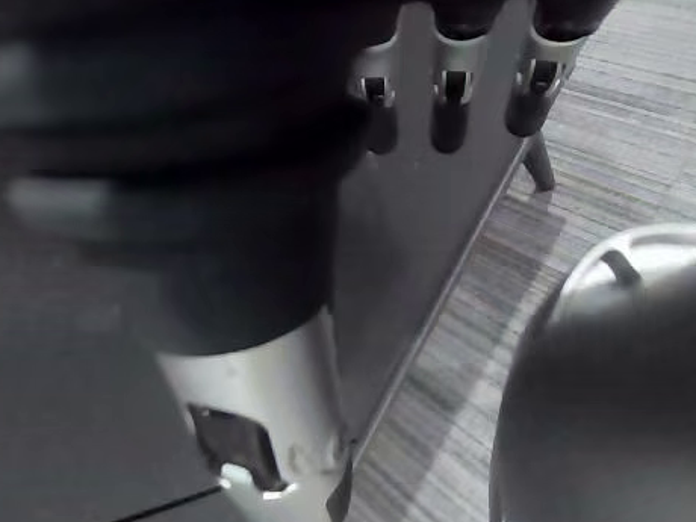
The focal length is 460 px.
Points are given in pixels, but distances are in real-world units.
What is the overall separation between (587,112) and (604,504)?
0.684 meters

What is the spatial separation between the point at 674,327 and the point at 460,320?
591 millimetres

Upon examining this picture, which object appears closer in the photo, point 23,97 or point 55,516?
point 23,97

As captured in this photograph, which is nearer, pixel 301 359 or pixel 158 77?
pixel 158 77

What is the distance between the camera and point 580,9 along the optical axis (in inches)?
2.99

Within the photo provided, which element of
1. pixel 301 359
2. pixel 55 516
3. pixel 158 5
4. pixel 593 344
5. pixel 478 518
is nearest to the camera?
pixel 158 5

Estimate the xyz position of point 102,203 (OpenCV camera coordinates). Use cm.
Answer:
(-2.9, -0.7, 5.6)

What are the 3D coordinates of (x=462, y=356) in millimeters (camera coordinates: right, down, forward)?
(172, 142, 670)

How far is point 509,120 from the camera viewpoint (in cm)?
17.9

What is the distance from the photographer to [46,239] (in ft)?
0.462

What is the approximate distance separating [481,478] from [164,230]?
0.666m

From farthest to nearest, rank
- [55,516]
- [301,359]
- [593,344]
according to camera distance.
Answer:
[55,516], [593,344], [301,359]

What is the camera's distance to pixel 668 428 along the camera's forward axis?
0.092 metres

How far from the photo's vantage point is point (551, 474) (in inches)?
4.59

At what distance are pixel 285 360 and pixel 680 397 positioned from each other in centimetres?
8.5

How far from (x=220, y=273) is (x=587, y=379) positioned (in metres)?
0.107

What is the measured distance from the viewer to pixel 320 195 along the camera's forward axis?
0.065 m

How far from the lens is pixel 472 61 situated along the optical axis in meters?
0.139

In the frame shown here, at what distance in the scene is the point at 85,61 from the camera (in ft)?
0.153

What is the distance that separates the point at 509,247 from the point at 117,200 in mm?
671

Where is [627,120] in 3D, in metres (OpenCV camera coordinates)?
(0.395, -0.199, 0.618)

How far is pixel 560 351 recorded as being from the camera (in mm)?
147

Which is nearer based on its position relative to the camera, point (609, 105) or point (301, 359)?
point (301, 359)
